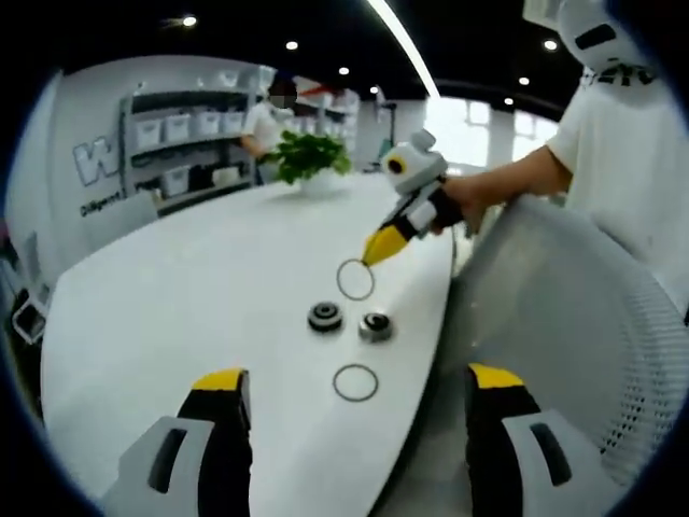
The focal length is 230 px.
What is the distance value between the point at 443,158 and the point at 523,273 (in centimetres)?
17.4

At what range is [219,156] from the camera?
2.246 m

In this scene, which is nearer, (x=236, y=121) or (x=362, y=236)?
(x=362, y=236)

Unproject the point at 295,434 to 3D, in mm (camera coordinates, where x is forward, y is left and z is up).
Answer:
(153, 48, -144)

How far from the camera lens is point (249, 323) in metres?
0.273

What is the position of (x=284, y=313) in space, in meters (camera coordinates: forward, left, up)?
(0.296, 0.091, -0.065)

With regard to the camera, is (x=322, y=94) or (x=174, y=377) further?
(x=322, y=94)

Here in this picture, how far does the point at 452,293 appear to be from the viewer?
1.194 ft

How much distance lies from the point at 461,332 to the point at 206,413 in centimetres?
28.8

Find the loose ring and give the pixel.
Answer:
(335, 381)

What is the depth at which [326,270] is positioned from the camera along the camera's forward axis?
399 millimetres

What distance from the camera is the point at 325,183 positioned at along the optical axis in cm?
92.5

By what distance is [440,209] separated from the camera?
0.258m

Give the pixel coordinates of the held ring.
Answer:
[339, 278]

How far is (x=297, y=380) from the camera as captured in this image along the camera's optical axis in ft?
0.671

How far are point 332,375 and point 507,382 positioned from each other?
0.174 meters

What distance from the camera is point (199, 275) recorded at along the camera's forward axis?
14.74 inches

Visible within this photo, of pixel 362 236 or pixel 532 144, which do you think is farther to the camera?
pixel 532 144

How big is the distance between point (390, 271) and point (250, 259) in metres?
0.278
